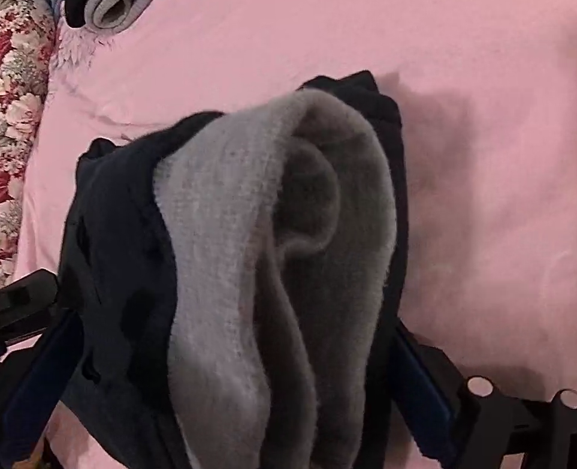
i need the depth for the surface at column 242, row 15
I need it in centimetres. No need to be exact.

20 cm.

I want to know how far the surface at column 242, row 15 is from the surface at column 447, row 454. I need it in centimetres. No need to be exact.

24 cm.

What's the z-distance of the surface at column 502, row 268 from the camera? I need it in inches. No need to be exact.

4 in.

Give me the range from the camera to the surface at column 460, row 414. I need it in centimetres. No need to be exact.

7 cm.

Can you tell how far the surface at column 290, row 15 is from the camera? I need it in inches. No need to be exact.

7 in.

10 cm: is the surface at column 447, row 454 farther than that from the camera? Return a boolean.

False

